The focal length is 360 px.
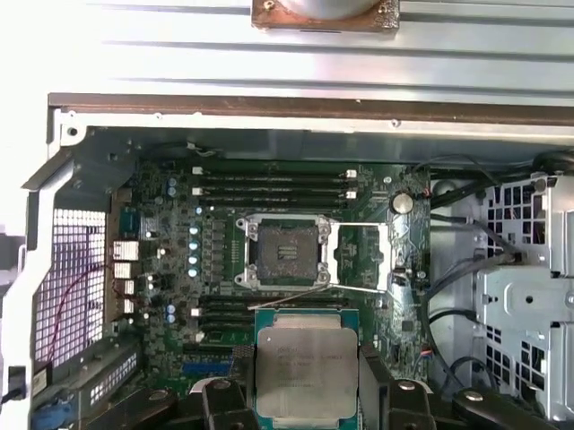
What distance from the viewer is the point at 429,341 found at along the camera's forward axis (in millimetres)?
349

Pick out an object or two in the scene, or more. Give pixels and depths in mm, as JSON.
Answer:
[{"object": "board", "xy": [178, 270], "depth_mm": 351}]

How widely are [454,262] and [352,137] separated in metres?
0.20

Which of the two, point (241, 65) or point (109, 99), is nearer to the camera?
point (109, 99)

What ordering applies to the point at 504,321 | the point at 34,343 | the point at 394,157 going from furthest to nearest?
1. the point at 394,157
2. the point at 504,321
3. the point at 34,343

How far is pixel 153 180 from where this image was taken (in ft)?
1.16

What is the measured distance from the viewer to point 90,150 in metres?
0.23

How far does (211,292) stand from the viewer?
0.35 metres

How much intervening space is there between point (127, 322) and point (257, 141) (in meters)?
0.21

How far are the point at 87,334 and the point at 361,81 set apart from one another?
357 mm

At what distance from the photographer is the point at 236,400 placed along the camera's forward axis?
0.334 feet

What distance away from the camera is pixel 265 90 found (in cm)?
38.1

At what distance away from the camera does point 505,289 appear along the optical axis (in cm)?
27.5

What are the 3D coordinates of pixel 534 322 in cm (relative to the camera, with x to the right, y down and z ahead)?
(19.5, 8.2, 27.6)

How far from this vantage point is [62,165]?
0.22 meters

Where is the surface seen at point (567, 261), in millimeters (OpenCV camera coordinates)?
(222, 33, 277)

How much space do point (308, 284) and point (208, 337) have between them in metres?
0.11
